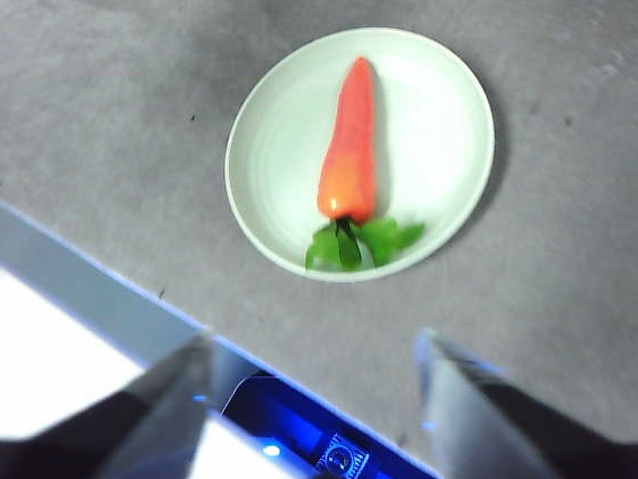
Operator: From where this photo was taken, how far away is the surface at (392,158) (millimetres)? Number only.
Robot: 387
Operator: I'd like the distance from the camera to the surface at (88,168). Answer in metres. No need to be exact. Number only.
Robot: 0.47
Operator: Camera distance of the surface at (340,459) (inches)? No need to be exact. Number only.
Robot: 35
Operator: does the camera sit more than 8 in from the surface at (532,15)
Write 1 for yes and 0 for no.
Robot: 1
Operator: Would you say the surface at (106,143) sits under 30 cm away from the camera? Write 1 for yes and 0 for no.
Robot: 0
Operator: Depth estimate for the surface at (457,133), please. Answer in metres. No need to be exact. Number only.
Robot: 0.37
